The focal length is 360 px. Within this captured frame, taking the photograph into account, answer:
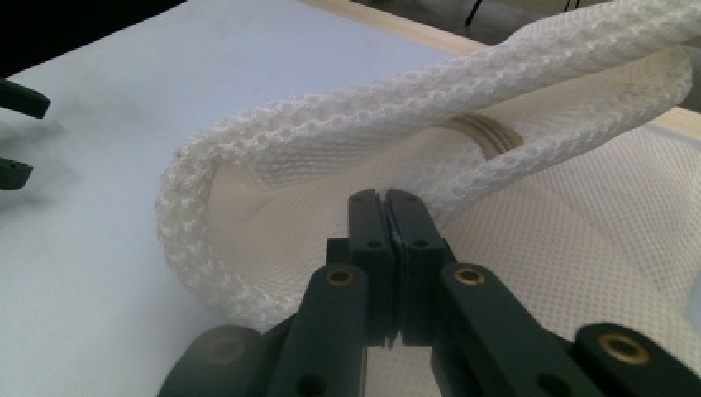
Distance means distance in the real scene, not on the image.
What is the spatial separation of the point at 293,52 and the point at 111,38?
0.235 m

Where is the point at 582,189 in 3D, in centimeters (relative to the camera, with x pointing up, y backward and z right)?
(0.7, -24.4, 16.0)

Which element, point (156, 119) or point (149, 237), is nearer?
point (149, 237)

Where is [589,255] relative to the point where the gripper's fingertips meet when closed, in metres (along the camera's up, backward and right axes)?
(-0.026, -0.103, 0.137)

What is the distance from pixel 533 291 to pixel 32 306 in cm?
31.0

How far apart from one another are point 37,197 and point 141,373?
0.610ft

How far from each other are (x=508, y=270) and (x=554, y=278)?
0.084ft

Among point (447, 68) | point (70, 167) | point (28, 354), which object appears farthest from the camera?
point (70, 167)

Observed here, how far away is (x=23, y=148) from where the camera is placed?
32.1 cm

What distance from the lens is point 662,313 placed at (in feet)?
0.633

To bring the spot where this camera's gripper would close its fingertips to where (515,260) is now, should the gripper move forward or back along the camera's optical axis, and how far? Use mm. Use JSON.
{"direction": "forward", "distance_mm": 105}

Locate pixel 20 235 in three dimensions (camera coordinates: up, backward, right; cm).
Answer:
(-2.7, -26.3, -24.3)

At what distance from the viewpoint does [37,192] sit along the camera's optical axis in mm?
288

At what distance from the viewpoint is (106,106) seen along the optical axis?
351 mm

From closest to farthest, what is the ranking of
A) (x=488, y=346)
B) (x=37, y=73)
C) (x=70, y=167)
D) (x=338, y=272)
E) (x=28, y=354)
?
(x=488, y=346) → (x=338, y=272) → (x=28, y=354) → (x=70, y=167) → (x=37, y=73)

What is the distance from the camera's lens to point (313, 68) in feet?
1.197

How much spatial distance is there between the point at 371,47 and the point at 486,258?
26.9 cm

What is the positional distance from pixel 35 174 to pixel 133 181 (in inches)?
3.56

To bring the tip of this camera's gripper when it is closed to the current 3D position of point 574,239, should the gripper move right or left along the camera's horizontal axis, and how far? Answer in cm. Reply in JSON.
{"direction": "right", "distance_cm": 13.2}

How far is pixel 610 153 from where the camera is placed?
262mm

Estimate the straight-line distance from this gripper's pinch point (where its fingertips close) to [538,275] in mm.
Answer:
146

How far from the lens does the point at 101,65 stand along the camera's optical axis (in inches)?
15.62

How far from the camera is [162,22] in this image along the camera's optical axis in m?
0.448

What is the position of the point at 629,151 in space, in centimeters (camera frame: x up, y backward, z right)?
(3.5, -26.2, 20.6)

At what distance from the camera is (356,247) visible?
0.080 meters

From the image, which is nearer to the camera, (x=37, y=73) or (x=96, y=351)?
(x=96, y=351)

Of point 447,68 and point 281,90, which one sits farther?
point 281,90
